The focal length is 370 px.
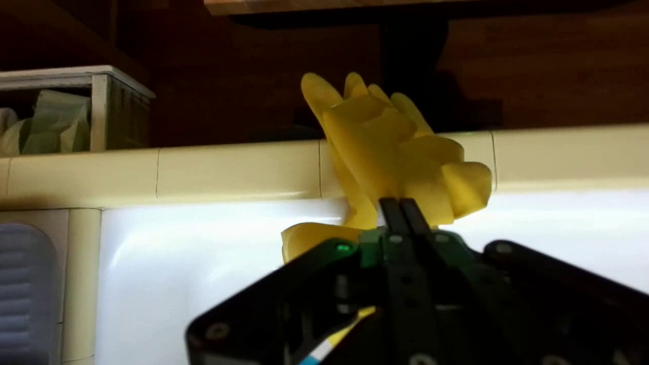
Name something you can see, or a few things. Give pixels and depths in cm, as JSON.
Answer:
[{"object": "drawer", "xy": [127, 113], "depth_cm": 53.7}]

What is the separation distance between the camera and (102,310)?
37.6cm

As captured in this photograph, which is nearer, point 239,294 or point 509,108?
point 239,294

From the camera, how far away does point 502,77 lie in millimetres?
1240

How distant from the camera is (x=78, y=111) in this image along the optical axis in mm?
495

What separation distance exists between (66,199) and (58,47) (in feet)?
2.99

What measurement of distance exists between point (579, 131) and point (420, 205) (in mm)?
217

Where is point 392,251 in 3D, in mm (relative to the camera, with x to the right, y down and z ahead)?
(22, 22, 119)

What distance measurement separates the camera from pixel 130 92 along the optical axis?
54.9 centimetres

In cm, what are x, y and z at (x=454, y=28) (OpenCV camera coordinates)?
(44.2, -52.6, 127.4)

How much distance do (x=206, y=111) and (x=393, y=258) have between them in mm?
1325

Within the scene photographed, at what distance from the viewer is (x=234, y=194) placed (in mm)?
347

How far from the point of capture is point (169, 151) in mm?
356

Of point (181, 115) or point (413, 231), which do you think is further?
point (181, 115)

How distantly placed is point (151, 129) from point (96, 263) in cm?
28.0

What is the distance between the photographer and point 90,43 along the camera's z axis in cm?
104.7

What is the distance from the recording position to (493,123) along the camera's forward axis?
1127mm

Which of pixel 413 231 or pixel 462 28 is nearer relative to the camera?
pixel 413 231
